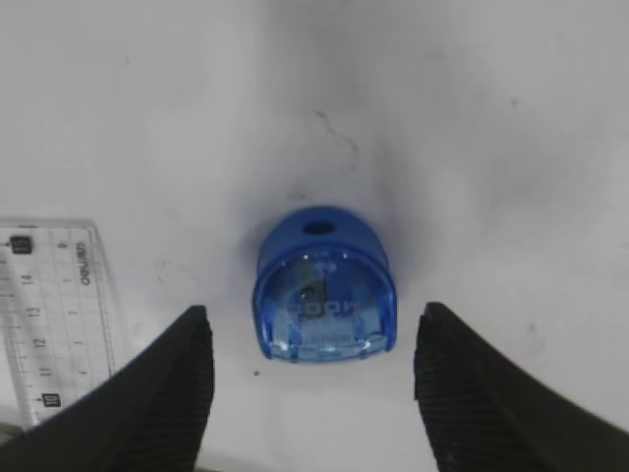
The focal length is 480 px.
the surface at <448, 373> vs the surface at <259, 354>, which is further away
the surface at <259, 354>

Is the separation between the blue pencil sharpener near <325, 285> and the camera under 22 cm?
yep

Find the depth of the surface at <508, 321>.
14.4 cm

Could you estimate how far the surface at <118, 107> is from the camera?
11.2 cm

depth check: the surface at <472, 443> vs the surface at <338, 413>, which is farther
the surface at <338, 413>

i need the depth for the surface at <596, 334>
14.7 cm

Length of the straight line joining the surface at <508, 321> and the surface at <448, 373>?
5.8 cm

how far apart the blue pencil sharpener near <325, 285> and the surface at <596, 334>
9.1 cm

